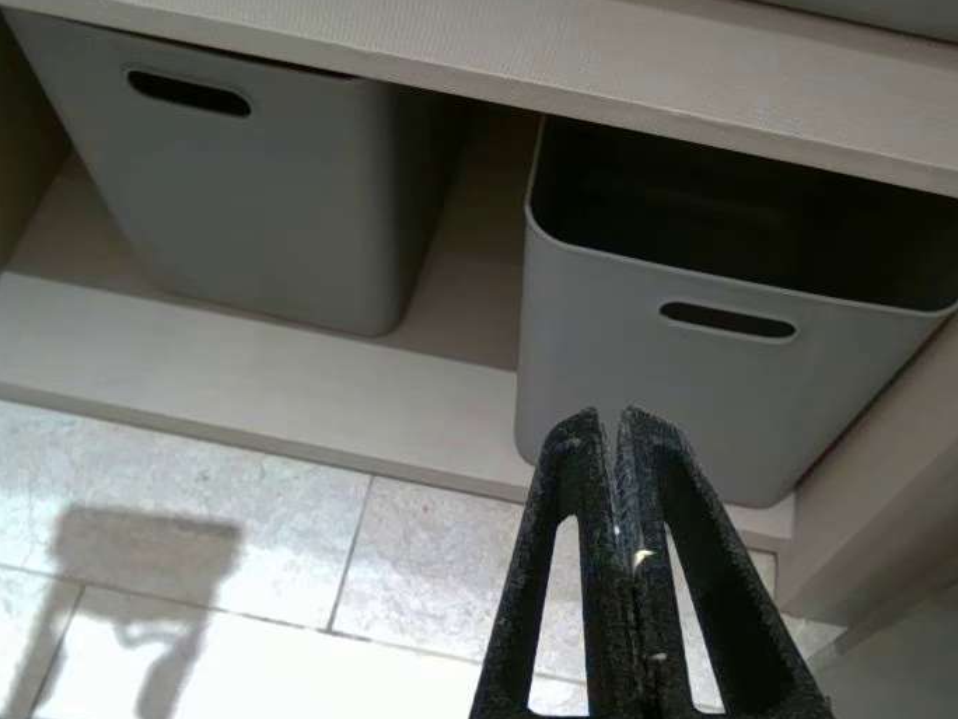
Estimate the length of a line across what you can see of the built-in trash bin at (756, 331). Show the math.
Actual size: about 22.8 cm
Opposite edges: (525, 284), (903, 362)
Apparent size = sqrt((903 - 525)^2 + (362 - 284)^2) = 386 px
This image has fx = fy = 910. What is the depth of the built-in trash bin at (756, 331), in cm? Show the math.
Distance from the camera = focal length * actual size / apparent size = 910 * 22.8 / 386 = 53.8 cm
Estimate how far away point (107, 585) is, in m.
0.731
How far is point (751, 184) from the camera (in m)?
0.773
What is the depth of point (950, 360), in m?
0.517
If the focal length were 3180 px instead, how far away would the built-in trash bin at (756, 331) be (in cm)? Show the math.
Distance from the camera = focal length * actual size / apparent size = 3180 * 22.8 / 386 = 187.8 cm
